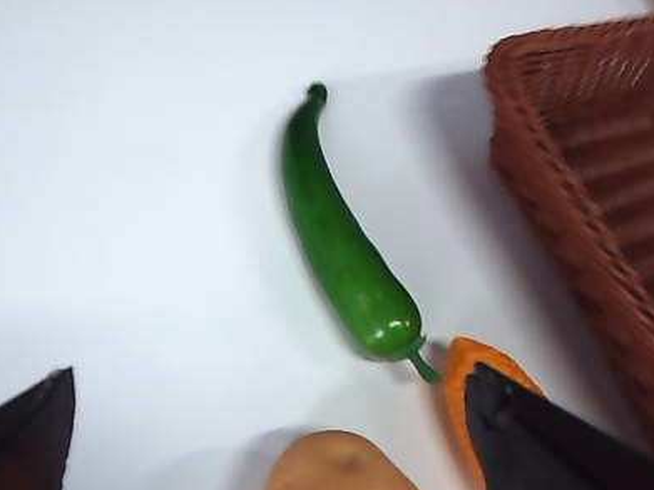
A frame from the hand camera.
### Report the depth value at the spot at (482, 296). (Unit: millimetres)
406

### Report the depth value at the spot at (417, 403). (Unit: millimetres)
361

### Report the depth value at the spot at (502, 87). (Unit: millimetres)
388

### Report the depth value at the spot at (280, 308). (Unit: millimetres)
355

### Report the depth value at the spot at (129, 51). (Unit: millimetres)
393

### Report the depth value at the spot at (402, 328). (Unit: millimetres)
332

